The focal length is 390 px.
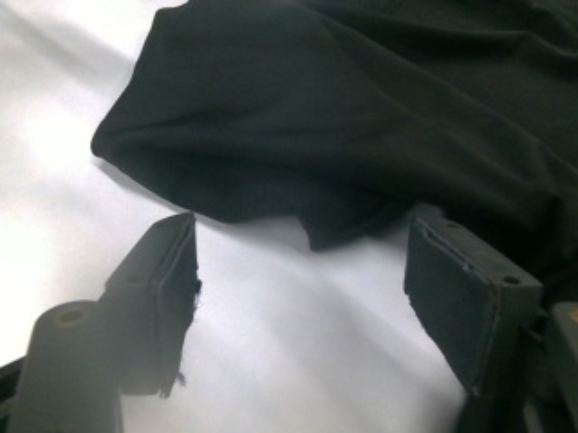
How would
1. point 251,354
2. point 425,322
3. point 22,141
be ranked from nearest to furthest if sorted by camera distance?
point 425,322
point 251,354
point 22,141

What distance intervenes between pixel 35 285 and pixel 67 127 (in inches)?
3.11

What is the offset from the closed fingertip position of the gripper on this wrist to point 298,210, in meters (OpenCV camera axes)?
(0.001, -0.009, 0.037)

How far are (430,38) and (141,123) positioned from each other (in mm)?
150

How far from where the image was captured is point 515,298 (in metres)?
0.069

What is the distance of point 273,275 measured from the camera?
0.470ft

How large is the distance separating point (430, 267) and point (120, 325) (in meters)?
0.065

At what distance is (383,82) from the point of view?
169mm

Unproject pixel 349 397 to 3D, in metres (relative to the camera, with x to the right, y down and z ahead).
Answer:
(0.019, 0.057, 0.123)

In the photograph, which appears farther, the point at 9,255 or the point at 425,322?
the point at 9,255

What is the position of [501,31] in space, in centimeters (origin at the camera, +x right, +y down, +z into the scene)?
(10.9, -9.6, 20.8)

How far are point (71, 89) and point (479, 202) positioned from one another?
0.627ft

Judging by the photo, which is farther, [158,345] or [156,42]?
[156,42]

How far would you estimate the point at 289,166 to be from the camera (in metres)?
0.149

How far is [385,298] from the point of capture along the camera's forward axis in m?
0.140

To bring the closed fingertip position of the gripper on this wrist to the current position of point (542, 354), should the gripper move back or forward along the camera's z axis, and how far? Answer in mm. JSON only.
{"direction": "back", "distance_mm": 48}

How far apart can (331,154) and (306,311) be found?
0.057 meters

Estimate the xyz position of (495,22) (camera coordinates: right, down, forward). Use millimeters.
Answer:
(110, -104, 215)

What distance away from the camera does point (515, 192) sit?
128 mm

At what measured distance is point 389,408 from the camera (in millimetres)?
122

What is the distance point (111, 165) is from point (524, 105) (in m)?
0.189

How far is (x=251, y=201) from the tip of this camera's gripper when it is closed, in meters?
0.044

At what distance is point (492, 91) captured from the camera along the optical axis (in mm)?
189

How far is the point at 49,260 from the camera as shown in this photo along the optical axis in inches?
5.65

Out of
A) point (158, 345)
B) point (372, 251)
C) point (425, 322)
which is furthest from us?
point (372, 251)

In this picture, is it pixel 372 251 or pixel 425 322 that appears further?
pixel 372 251

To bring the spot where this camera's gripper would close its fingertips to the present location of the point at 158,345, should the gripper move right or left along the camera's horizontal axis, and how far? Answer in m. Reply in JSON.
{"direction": "left", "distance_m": 0.025}
